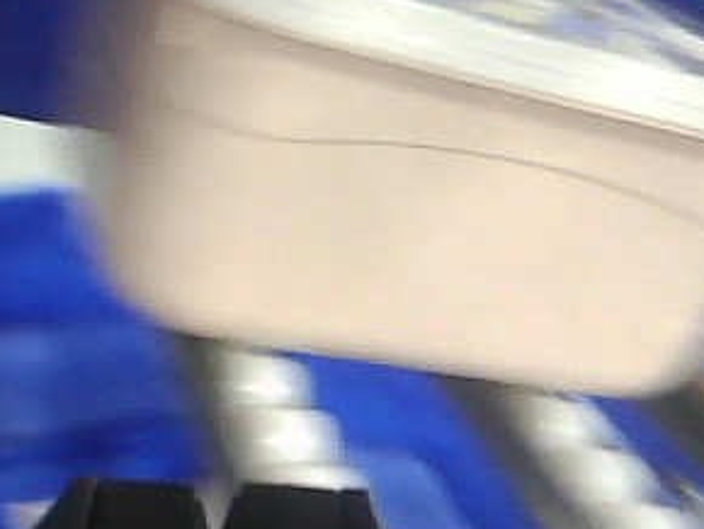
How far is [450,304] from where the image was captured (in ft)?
1.566

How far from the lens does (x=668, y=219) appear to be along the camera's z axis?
1.603ft

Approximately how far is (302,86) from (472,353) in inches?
5.82

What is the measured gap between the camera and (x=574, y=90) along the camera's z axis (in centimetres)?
42.9

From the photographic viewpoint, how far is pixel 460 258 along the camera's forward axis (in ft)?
1.527

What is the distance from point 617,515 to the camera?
0.529 metres

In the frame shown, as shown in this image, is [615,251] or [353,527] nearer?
[353,527]

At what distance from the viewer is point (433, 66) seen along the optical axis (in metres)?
0.406

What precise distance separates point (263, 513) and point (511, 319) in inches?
15.28

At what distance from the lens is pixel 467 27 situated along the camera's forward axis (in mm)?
402

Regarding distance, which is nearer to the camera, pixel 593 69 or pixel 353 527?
pixel 353 527

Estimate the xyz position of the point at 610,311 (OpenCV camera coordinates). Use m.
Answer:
(0.103, 0.019, 0.506)

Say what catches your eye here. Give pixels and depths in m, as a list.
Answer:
- white bin (435, 178): 0.440 m

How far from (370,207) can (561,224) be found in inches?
3.11

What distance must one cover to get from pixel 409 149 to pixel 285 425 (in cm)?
11.6

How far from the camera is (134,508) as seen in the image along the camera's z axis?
110 mm

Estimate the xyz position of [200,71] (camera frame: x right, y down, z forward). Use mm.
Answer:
(-50, -64, 400)
